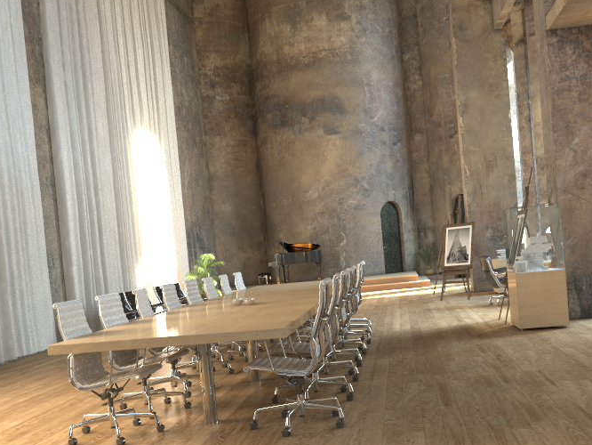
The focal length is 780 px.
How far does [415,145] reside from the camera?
26185 mm

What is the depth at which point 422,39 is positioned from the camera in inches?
1021

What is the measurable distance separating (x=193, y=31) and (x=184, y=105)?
3.33 metres

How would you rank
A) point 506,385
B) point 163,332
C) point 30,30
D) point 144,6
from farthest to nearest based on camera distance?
point 144,6
point 30,30
point 506,385
point 163,332

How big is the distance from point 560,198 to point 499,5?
7.29 meters

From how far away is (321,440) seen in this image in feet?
16.3

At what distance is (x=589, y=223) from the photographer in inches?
417

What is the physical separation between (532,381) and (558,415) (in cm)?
129

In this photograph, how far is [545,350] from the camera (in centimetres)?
802

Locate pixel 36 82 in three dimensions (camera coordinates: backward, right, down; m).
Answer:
(-13.44, -4.42, -2.38)

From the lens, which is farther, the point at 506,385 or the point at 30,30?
the point at 30,30

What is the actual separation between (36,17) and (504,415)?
11.4 meters

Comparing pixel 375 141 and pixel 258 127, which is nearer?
pixel 375 141

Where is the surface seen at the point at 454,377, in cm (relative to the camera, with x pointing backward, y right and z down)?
(-685, 140, 137)

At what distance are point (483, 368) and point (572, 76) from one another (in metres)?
5.14

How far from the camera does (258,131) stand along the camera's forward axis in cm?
2652

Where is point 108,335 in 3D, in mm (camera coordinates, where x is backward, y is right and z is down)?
(-5402, -1316, 796)

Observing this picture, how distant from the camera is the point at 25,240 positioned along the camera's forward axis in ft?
39.4

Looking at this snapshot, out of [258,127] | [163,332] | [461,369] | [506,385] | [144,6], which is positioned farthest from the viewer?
[258,127]

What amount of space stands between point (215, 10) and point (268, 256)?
818 centimetres

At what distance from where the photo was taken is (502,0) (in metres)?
16.1

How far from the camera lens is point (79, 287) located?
13.8 metres

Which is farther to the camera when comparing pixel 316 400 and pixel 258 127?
pixel 258 127
